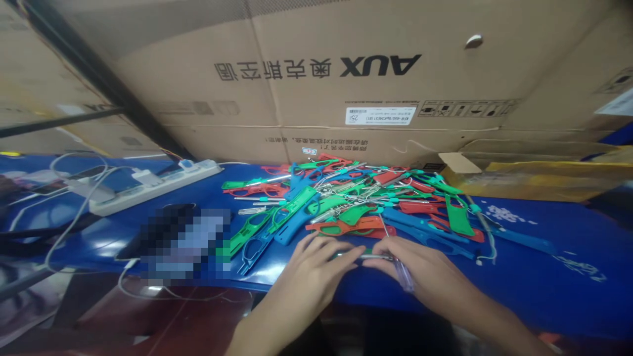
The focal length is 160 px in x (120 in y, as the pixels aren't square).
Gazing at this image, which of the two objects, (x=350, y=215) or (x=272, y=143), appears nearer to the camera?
(x=350, y=215)

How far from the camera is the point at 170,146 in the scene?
21.47 inches

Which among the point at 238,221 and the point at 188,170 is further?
the point at 188,170

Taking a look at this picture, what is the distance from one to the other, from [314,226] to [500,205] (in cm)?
44.8

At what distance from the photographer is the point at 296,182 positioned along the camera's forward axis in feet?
1.320

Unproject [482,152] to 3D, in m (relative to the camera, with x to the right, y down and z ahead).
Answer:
(0.404, -0.085, 0.400)

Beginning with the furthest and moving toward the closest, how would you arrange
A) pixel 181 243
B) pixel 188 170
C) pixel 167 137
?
pixel 167 137 > pixel 188 170 > pixel 181 243

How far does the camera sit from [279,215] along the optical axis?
354 millimetres

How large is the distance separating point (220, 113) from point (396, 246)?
0.525 meters

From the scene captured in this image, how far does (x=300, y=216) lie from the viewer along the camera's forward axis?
0.331 metres

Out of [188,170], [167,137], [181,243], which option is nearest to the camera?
[181,243]

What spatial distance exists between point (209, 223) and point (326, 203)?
0.269 metres

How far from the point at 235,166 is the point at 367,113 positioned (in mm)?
476

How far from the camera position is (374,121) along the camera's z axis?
1.203ft

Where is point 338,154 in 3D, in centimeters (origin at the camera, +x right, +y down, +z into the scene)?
(5.0, -9.1, 46.3)

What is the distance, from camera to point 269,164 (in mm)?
539

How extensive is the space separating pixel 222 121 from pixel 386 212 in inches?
20.11

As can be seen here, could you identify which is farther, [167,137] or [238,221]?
[167,137]

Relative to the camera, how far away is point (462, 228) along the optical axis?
30.8cm

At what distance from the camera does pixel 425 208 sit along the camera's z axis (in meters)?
0.354

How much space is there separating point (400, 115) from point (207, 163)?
0.566 m

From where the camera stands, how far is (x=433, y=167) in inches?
18.52

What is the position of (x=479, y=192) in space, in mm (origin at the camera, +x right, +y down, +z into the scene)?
(386, 47, 390)
